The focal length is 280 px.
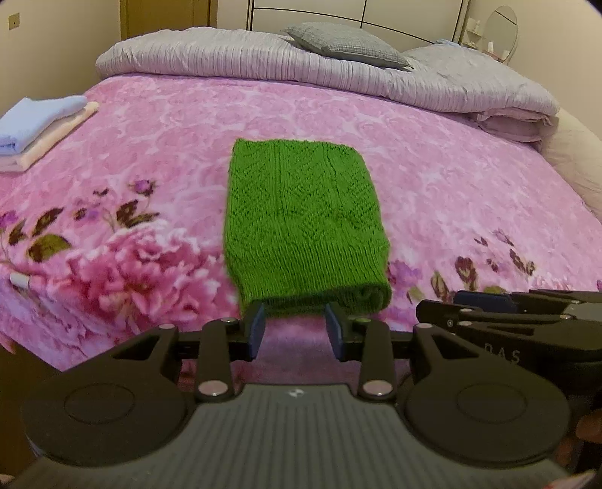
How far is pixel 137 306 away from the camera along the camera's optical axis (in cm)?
25.4

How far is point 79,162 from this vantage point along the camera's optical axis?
0.401 metres

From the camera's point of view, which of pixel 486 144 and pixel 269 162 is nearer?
pixel 269 162

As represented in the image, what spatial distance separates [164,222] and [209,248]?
0.077 m

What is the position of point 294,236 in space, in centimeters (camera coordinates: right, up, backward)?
(-0.6, 0.5, -29.2)

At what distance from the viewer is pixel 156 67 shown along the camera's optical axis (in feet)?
2.461

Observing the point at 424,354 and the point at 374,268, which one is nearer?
the point at 424,354

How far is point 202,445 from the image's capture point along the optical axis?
0.136 ft

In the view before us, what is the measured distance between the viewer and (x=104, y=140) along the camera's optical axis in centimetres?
46.6

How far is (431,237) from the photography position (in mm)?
395

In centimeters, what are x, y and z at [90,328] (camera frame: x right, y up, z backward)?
(-24.1, -10.0, -24.3)

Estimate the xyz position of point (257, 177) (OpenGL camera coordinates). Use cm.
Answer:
(-5.5, 8.1, -34.9)

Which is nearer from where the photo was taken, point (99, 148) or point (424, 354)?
point (424, 354)

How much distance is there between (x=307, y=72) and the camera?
2.549 feet

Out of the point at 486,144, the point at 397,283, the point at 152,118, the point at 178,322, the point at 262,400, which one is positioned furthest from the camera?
the point at 486,144

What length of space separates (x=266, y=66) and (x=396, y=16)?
1558 mm

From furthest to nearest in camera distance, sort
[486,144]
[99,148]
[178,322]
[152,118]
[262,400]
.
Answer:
1. [486,144]
2. [152,118]
3. [99,148]
4. [178,322]
5. [262,400]

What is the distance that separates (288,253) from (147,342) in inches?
8.14

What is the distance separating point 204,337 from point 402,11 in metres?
2.343

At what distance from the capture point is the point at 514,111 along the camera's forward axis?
2.624ft

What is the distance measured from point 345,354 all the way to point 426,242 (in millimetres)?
341

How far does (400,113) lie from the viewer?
0.773 m

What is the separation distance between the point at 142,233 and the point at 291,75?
72.8 centimetres
